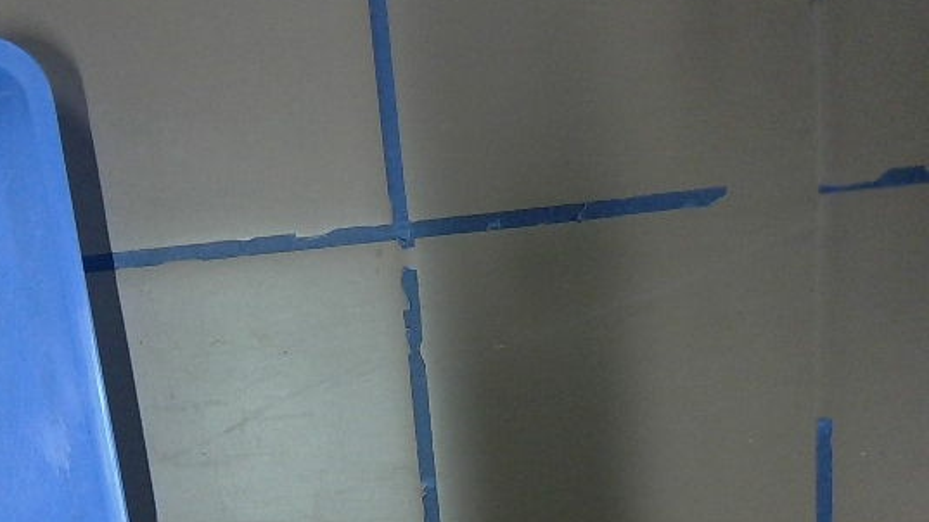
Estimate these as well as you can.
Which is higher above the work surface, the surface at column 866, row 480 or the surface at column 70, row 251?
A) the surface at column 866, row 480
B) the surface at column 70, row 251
B)
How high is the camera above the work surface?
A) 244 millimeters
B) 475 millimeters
B)
